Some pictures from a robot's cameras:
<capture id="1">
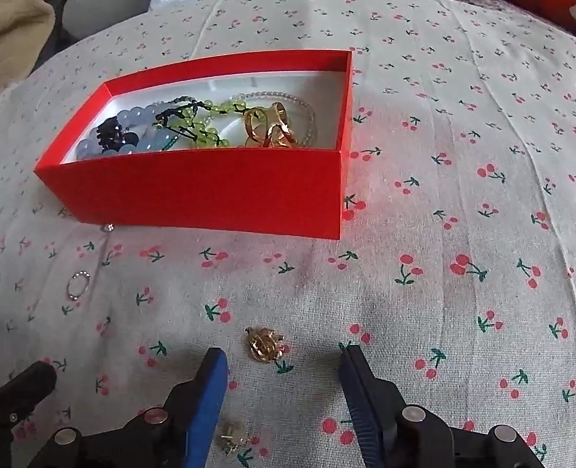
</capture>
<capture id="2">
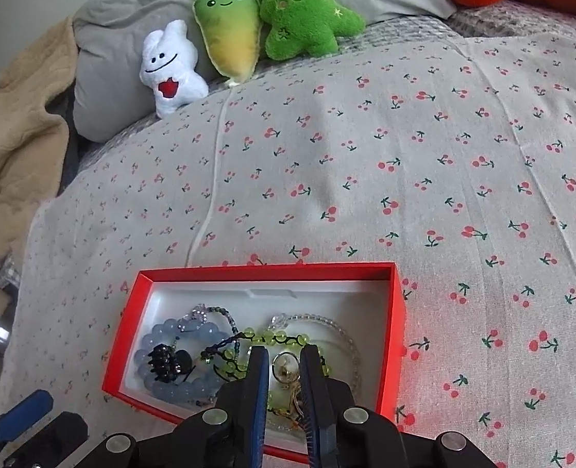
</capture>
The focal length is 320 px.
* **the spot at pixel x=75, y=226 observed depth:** 44.6cm
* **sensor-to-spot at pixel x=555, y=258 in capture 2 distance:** 14.8cm
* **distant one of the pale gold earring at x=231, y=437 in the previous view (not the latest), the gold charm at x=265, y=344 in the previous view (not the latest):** the gold charm
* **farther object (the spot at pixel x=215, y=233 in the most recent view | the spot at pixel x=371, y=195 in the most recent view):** the spot at pixel x=215, y=233 in the most recent view
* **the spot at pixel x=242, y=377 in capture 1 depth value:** 11.6cm
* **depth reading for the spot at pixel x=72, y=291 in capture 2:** 35.3cm
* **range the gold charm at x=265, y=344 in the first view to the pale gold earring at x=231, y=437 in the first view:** 4.0cm
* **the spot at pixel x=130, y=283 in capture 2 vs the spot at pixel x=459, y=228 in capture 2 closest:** the spot at pixel x=459, y=228 in capture 2
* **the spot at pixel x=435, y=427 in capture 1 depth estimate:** 6.4cm
